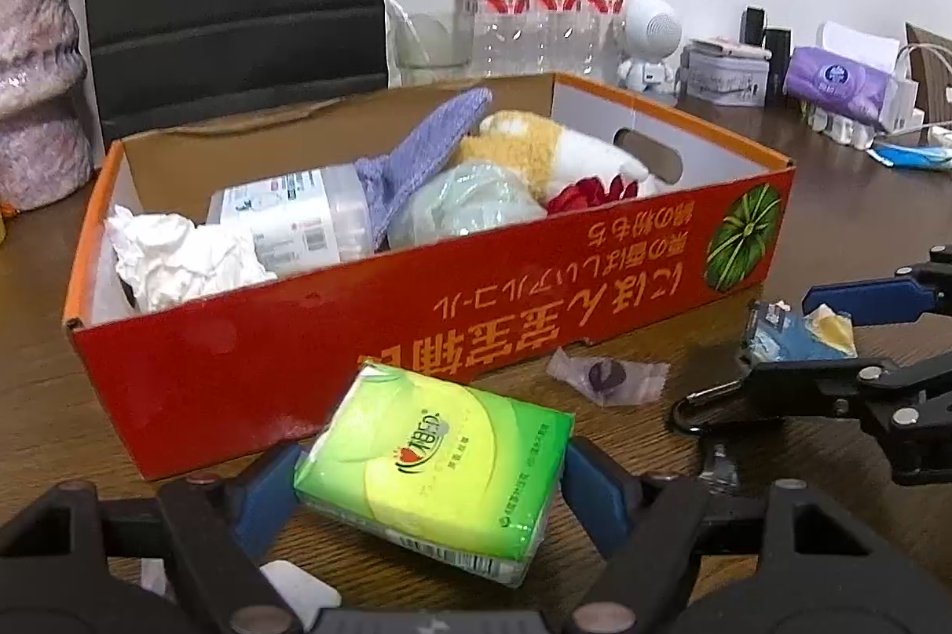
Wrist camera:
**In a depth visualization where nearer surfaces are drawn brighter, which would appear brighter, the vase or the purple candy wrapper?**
The purple candy wrapper

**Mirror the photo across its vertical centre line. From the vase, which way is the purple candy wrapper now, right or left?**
Left

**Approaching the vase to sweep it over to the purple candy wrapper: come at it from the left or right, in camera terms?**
Left

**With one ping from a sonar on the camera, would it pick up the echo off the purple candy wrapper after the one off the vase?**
No

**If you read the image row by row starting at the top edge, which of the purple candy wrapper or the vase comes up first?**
The vase

